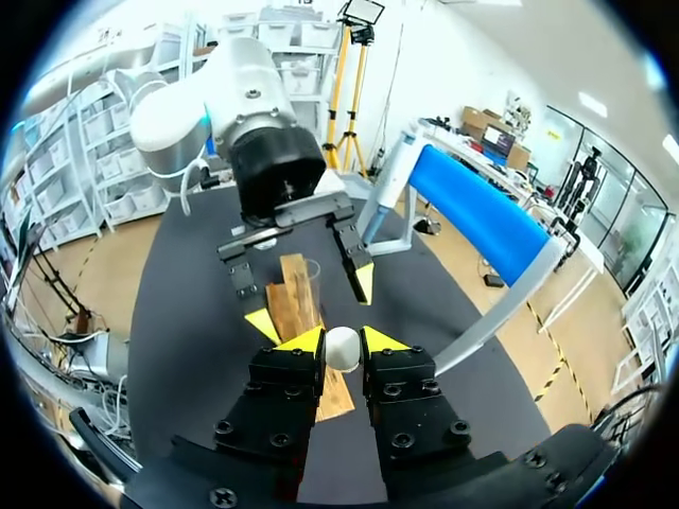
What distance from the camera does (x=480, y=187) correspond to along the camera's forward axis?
0.22 metres

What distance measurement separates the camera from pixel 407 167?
30.1 cm

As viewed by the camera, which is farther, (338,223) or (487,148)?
(487,148)

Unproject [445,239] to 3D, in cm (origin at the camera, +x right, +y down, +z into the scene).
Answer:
(92.1, -7.9, 190.1)

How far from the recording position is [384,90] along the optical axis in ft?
6.70

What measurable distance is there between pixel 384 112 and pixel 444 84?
1.03 m

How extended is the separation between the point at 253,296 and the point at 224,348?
20.6 cm

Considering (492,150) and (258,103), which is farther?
(492,150)

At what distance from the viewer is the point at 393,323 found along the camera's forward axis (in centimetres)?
37.1

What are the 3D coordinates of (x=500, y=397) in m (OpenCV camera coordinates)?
(0.278, 0.266, 0.256)

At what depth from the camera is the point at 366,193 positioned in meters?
0.65

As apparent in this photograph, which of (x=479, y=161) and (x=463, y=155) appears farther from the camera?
(x=463, y=155)

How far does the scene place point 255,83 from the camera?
0.567 ft

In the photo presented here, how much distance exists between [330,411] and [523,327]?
5.851 feet

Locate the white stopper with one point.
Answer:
(342, 351)

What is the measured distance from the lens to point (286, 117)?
0.20m

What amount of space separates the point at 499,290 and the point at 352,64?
251.3 cm

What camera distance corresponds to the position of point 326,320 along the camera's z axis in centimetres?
36.3
